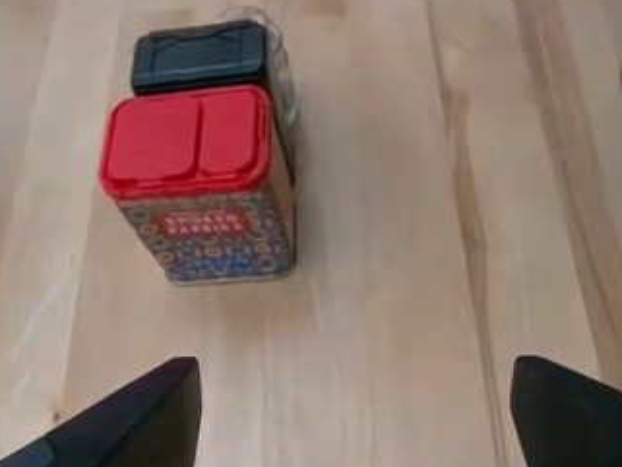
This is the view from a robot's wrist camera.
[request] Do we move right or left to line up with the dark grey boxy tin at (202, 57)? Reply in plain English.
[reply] With respect to the fingers, the dark grey boxy tin at (202, 57) is located on the left.
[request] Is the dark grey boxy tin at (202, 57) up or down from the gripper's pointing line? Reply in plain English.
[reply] In the gripper's frame, pointing straight at the dark grey boxy tin at (202, 57) requires the gripper to move up.
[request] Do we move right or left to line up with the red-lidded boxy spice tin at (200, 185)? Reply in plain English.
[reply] With respect to the fingers, the red-lidded boxy spice tin at (200, 185) is located on the left.
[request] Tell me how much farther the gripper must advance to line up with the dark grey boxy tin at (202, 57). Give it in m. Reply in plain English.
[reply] Measured along the approach axis, the fingertips are short of the dark grey boxy tin at (202, 57) by 0.173 m.
